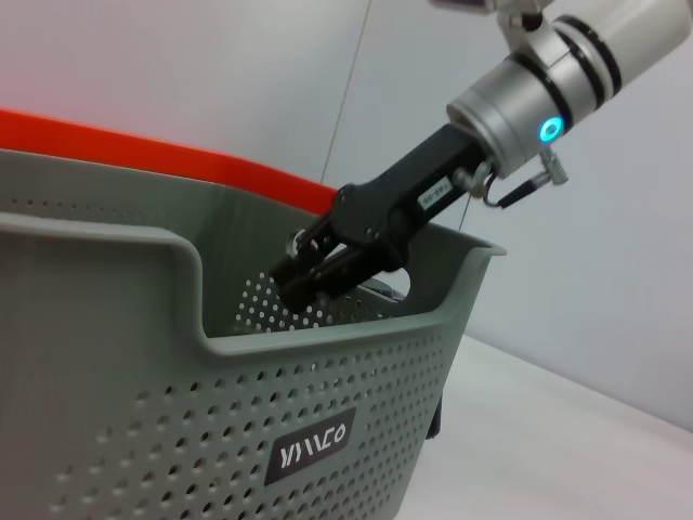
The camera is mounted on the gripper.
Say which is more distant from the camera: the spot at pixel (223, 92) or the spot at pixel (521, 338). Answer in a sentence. Out of the spot at pixel (223, 92) and the spot at pixel (521, 338), the one further from the camera is the spot at pixel (521, 338).
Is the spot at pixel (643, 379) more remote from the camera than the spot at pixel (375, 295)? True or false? true
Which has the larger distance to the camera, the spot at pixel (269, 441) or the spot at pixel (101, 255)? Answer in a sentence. Of the pair the spot at pixel (269, 441) and the spot at pixel (101, 255), the one farther out is the spot at pixel (269, 441).
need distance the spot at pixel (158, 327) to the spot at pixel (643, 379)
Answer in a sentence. The spot at pixel (158, 327) and the spot at pixel (643, 379) sit about 82.3 centimetres from each other.
